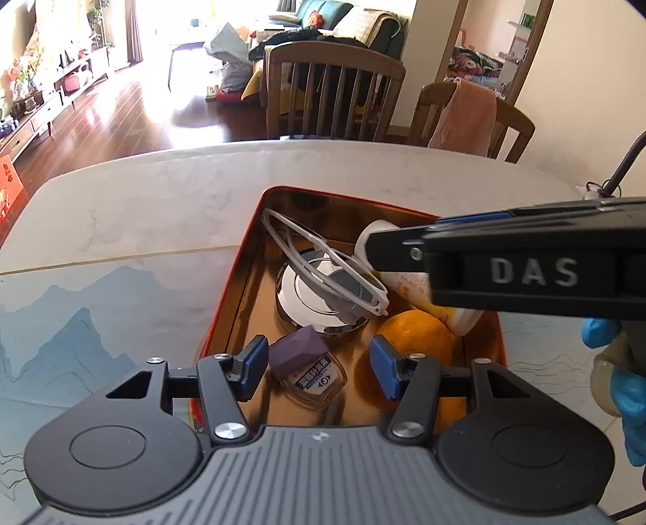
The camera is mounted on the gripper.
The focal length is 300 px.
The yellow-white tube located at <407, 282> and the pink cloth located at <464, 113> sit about 792 millimeters from each other.
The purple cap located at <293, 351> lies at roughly 176 millimeters from the camera.
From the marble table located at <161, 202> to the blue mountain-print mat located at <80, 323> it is 154 millimeters.
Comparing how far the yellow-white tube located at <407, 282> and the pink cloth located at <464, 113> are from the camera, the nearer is the yellow-white tube.
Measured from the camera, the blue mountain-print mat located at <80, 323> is 195 millimeters away.
